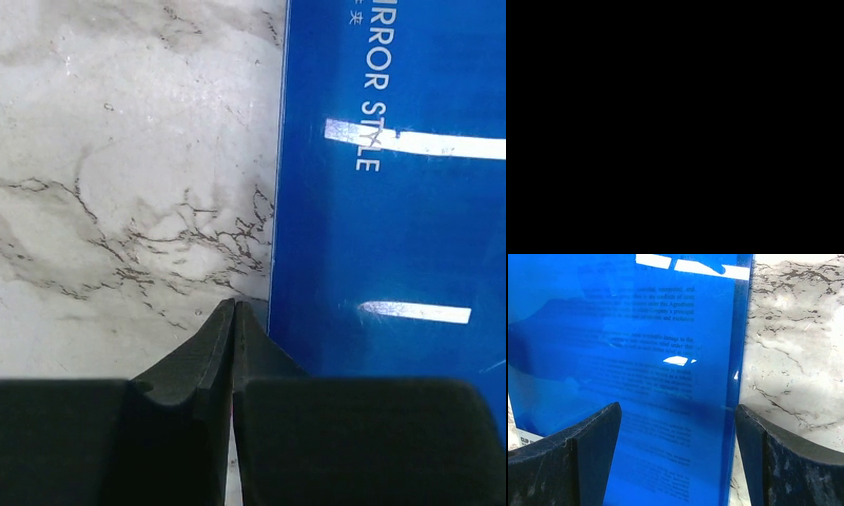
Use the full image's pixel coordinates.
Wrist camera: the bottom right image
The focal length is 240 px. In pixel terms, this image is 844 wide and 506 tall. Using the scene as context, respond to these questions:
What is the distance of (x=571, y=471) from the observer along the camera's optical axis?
8.9 centimetres

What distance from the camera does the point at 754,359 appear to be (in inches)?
5.33

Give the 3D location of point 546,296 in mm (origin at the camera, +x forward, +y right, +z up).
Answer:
(209, -112, 73)

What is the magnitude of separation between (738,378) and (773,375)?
0.80 inches

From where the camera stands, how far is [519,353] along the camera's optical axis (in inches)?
10.06

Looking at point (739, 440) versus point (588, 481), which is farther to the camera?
point (739, 440)

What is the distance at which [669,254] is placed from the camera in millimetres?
143

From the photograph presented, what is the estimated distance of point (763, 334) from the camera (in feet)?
0.422

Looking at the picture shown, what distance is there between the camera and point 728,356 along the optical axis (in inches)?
5.60

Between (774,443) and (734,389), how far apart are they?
65mm

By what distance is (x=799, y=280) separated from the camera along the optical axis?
0.113 metres

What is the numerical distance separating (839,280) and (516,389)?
317mm

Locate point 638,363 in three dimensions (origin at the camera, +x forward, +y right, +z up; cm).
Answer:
(18.0, -2.8, 1.2)

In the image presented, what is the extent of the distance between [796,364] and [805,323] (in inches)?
0.85

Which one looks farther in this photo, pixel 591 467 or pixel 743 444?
pixel 743 444

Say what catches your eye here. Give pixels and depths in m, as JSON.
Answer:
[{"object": "blue cover", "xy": [563, 311], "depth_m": 0.204}, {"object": "files", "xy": [654, 353], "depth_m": 0.169}]

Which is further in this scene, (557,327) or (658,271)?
(557,327)

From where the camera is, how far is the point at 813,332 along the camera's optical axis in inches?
4.59
